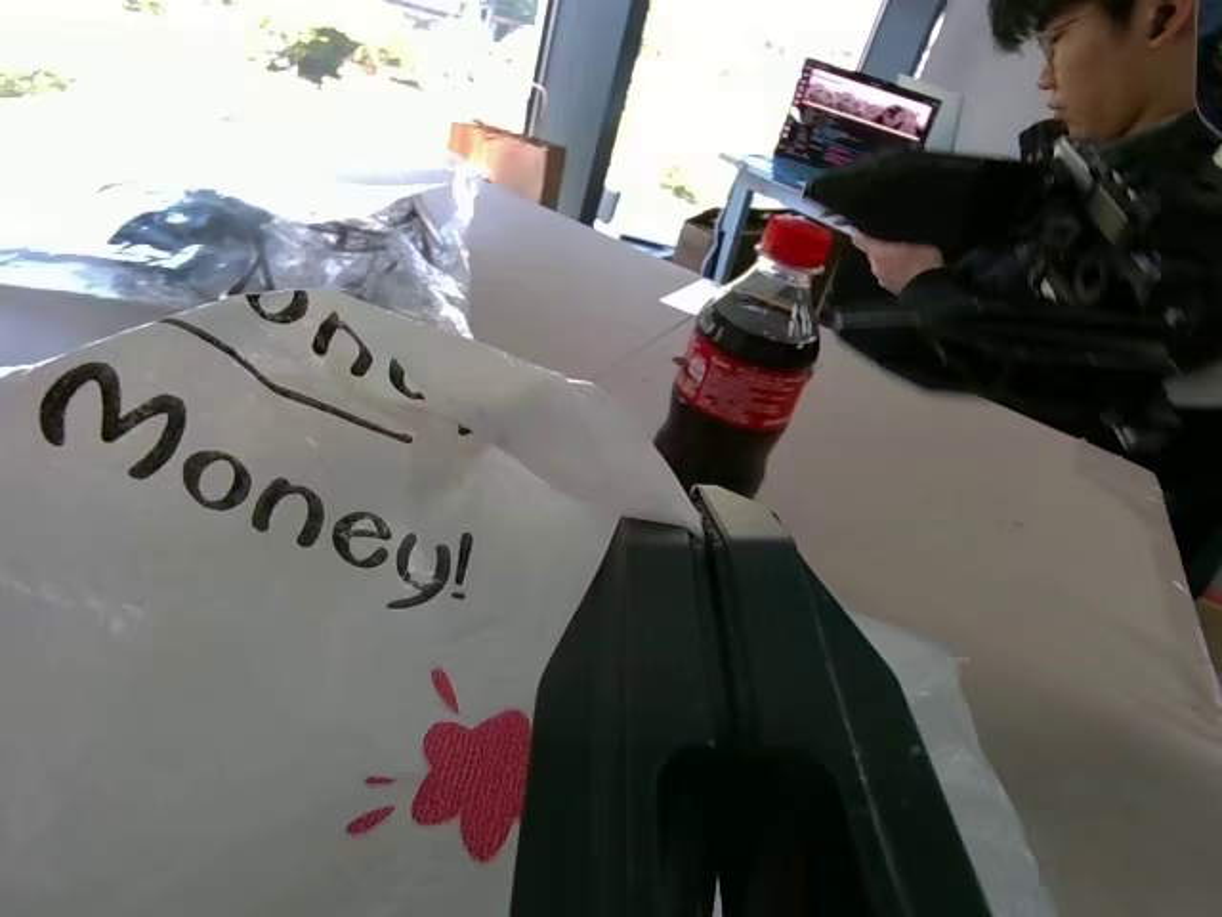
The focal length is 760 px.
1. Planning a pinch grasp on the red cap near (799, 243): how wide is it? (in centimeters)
I'd say 2.9 cm.
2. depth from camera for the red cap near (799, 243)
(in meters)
The depth is 0.323 m.
